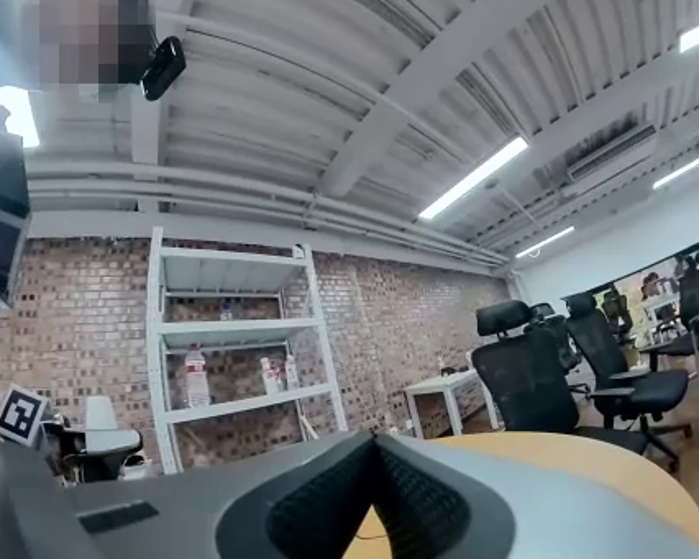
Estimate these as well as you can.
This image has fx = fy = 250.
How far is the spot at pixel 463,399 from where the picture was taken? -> 2.641 m
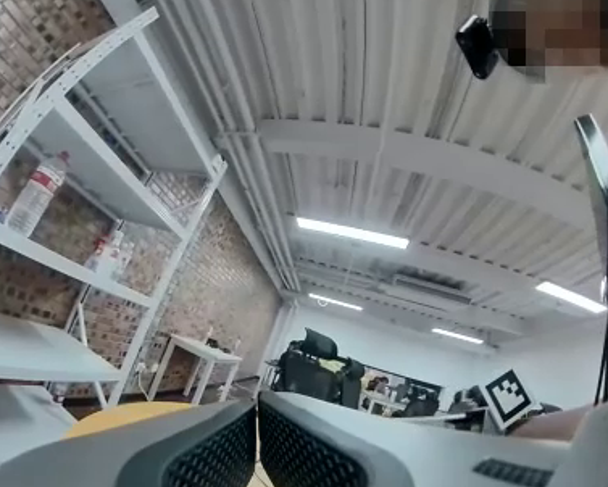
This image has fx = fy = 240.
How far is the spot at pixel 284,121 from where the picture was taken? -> 2.114 m
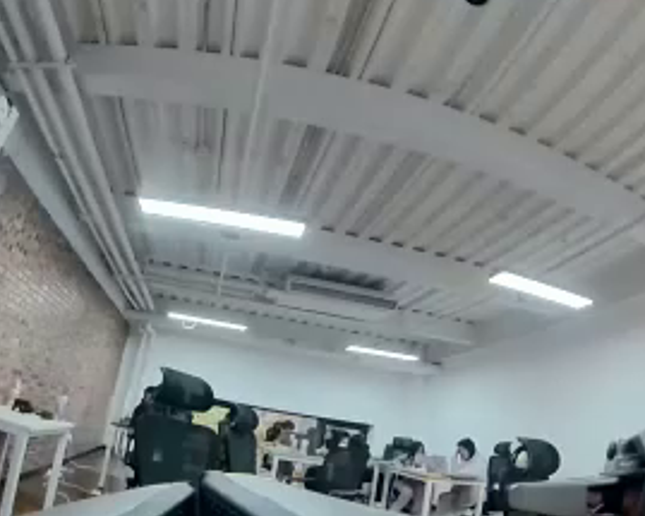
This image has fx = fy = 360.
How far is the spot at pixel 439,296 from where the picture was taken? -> 4.474 m
